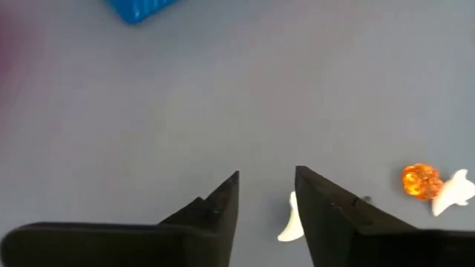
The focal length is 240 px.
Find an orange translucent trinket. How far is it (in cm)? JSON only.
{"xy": [417, 182], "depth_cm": 15.6}
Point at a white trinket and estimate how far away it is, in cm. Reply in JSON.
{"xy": [295, 228], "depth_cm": 13.9}
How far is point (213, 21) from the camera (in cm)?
16.3
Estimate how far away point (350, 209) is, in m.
0.07
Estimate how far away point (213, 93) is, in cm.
15.1
